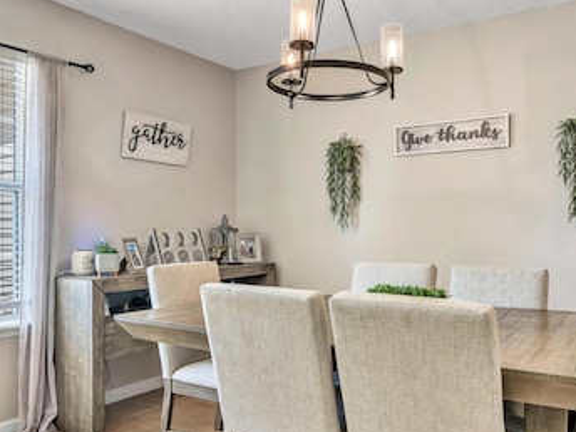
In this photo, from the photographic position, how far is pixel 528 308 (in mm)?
2375

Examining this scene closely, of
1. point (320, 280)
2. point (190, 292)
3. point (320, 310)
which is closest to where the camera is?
point (320, 310)

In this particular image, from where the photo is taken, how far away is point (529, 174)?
125 inches

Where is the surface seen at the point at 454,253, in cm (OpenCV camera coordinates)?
(115, 26, 346)

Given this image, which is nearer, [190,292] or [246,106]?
[190,292]

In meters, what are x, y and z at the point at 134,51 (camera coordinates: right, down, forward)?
(-1.08, -1.18, 3.83)

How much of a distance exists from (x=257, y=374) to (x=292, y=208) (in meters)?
2.60

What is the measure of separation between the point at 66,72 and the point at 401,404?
9.58 ft

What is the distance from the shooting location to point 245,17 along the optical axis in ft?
11.4

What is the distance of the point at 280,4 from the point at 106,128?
143cm

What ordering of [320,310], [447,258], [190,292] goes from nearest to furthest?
1. [320,310]
2. [190,292]
3. [447,258]

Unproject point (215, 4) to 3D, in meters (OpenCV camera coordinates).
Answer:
(-0.44, -1.31, 3.27)

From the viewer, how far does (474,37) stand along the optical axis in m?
3.39

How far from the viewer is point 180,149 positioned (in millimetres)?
4115

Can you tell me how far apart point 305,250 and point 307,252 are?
0.07ft

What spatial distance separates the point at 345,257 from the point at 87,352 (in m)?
1.90

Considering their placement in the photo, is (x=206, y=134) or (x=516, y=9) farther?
(x=206, y=134)

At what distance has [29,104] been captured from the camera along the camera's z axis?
125 inches

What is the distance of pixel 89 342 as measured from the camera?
301cm

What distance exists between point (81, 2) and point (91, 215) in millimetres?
1326

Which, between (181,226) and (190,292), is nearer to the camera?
(190,292)

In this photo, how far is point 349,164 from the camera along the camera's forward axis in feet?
12.7

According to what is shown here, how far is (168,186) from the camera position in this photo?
404cm
